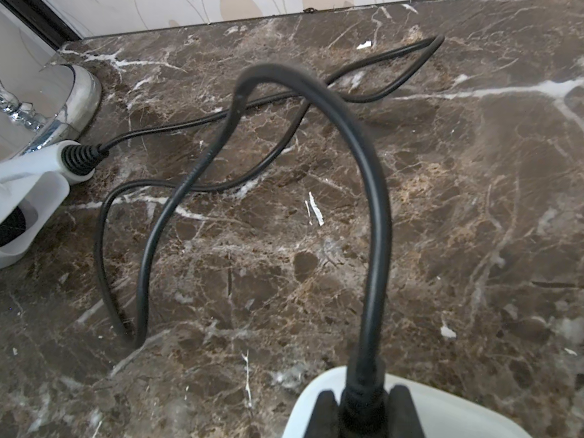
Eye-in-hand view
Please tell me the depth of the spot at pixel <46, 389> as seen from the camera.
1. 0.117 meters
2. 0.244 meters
2. 0.244 meters

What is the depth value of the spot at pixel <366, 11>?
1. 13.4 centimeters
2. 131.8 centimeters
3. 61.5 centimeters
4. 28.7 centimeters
4. 28.7 centimeters

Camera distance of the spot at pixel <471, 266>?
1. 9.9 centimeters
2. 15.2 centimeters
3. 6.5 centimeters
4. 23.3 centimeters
2. 15.2 centimeters

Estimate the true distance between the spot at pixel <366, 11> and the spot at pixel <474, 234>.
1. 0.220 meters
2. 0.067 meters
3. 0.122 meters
1. 0.220 meters

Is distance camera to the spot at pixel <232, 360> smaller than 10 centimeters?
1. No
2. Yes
1. No

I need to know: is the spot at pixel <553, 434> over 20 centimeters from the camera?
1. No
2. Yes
1. No

